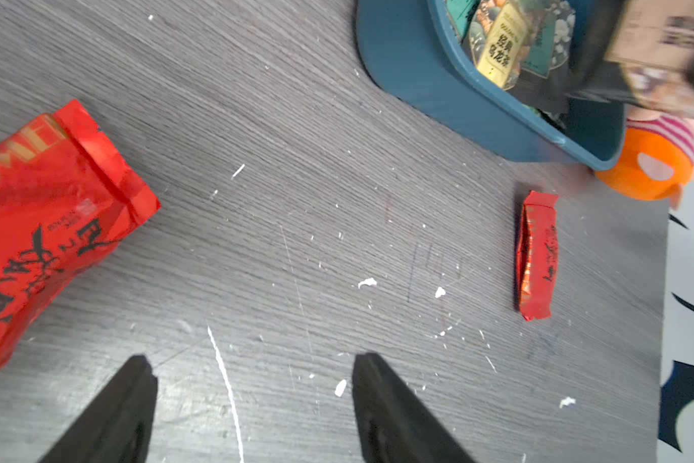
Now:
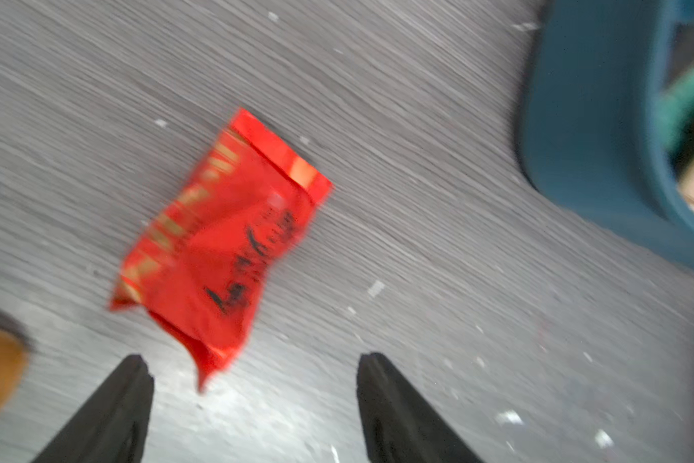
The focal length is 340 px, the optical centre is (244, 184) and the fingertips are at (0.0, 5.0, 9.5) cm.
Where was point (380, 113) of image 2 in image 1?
[230, 0]
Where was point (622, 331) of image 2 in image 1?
[446, 204]
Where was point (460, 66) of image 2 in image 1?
out of view
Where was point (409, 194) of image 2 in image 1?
[264, 81]
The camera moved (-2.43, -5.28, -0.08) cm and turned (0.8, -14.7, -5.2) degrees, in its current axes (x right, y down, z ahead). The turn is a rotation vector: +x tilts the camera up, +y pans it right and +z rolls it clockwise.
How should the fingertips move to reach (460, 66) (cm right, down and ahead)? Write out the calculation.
Match in image 1: out of view, so can't triangulate
Depth ≈ 19.0 cm
Right of the camera ≈ 12.1 cm
Down from the camera ≈ -6.2 cm
Offset = (right, down, depth) - fingertips = (12.1, -6.2, 19.0) - (0.0, 5.0, 9.5) = (12.1, -11.2, 9.5) cm
Is that point where the fingertips would close? no
